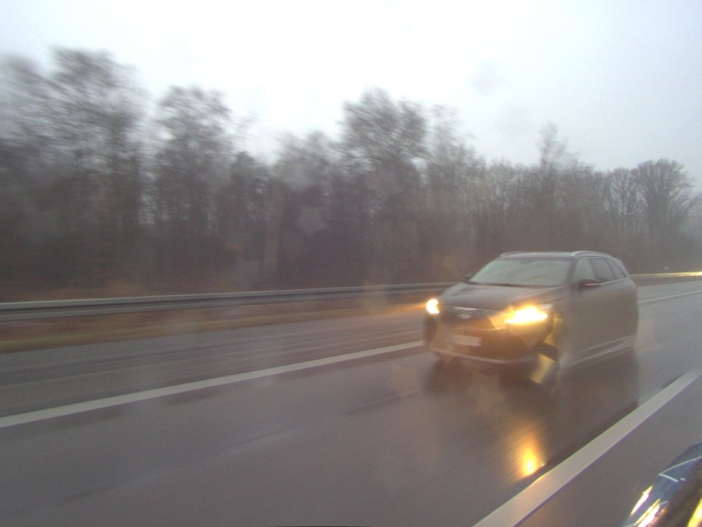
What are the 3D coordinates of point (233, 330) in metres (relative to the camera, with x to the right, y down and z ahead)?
(-2.56, 1.38, 9.32)

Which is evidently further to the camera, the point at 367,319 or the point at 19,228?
the point at 19,228

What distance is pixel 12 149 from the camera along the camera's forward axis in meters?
31.1

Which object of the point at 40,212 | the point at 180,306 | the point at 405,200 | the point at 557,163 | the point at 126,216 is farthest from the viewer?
the point at 405,200

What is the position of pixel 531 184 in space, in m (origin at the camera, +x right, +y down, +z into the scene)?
(19.98, -8.46, 49.95)

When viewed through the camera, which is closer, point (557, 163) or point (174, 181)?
point (557, 163)

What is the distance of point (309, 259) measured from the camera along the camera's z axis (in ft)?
63.9

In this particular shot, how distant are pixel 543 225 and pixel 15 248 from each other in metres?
48.4

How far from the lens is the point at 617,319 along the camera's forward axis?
22.1 feet

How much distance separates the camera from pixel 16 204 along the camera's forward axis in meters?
30.3

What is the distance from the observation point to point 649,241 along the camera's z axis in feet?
157

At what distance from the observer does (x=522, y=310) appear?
18.8ft

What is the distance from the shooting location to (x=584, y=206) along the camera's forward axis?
4570cm

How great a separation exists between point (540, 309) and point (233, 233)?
4379 cm

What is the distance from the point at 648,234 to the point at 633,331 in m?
49.7

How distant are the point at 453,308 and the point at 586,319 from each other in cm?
179

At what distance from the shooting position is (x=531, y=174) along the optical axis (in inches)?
1948

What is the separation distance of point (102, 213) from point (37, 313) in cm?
3999

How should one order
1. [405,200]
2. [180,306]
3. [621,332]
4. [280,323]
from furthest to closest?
[405,200] → [280,323] → [180,306] → [621,332]

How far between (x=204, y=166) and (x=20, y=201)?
24.2 meters

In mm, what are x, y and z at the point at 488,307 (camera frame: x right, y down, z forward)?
(1804, 550, 5863)

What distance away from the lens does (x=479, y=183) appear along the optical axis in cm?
7738

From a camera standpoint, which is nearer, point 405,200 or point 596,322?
point 596,322
